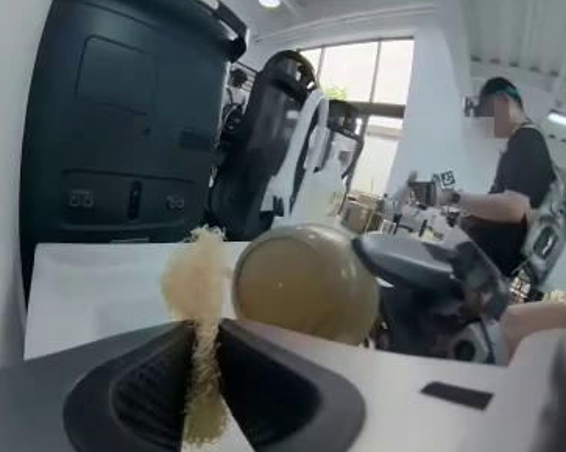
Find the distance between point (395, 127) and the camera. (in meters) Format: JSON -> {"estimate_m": 4.744}
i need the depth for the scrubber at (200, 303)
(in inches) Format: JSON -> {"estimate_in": 3.7}
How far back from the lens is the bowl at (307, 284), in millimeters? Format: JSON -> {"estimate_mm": 157}
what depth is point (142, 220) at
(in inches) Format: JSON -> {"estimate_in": 18.1}
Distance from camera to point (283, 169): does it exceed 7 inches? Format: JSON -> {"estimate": true}
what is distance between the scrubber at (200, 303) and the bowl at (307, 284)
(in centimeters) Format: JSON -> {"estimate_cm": 8.1}
